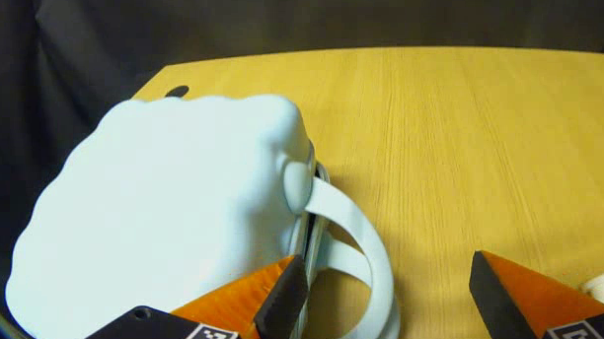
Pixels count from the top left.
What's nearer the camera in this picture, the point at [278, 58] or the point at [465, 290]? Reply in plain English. The point at [465, 290].
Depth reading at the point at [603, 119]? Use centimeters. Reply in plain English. The camera is 31.7 centimetres from the point at [603, 119].
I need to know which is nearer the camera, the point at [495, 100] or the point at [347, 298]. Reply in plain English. It's the point at [347, 298].
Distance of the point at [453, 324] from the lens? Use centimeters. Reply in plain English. It's roughly 22.6 centimetres from the lens.
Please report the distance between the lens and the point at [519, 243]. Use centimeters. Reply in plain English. Somewhere near 25.6 centimetres.
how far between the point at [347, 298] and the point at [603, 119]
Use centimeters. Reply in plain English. I'd say 47.5 centimetres.
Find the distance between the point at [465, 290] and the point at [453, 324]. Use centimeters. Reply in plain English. I'd say 4.0 centimetres.
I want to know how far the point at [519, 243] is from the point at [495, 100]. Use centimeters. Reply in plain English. Estimated: 27.8 centimetres.
